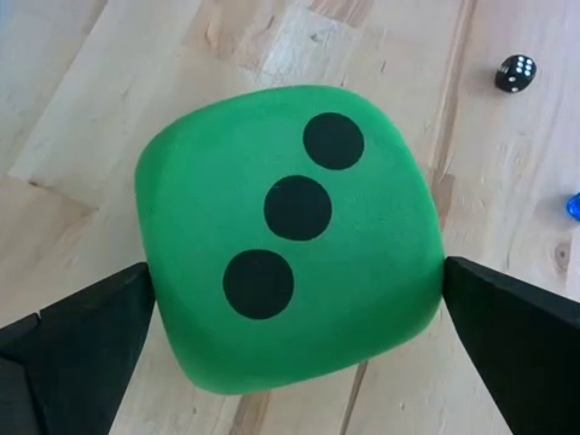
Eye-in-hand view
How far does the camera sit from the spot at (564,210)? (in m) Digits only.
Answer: 0.206
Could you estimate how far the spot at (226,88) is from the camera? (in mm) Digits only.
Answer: 195
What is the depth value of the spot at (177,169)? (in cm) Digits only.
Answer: 9.9
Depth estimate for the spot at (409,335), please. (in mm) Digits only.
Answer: 105
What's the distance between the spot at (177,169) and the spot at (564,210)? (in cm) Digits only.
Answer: 20.0
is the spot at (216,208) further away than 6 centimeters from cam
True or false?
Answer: True
